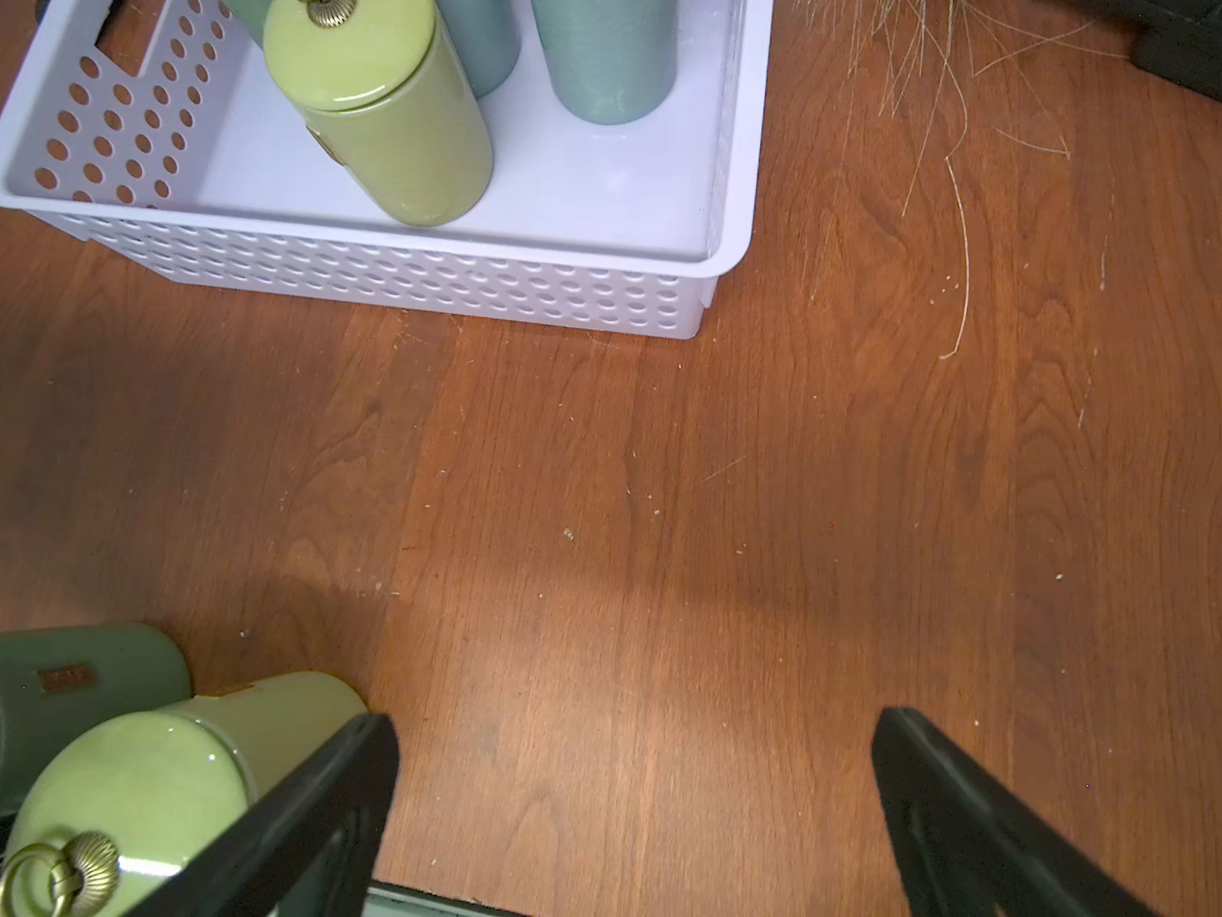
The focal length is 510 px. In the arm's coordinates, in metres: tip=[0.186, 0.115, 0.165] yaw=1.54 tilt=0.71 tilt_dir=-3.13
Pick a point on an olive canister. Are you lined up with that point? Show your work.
Olive canister: at (359, 59)
Going straight down, the gripper lands at: (656, 649)
Gap right in the picture ~ -0.124 m
Gap up in the picture ~ 0.226 m
Picture right, in the arm's axes = (cos(yaw), sin(yaw)) = (cos(1.54), sin(1.54)) = (0.031, 1.000)
Picture up, in the arm's axes = (-sin(yaw), cos(yaw)) = (-1.000, 0.031)
Move = gap right * picture right + gap up * picture up = -0.124 * (0.031, 1.000) + 0.226 * (-1.000, 0.031) = (-0.230, -0.117) m
Goal = tip + move = (0.186, 0.115) + (-0.230, -0.117) = (-0.044, -0.002) m
Length of the move = sqrt((-0.230)**2 + (-0.117)**2) = 0.258 m
Lined up (within 0.02 m)? 0.258 >= 0.02, so no
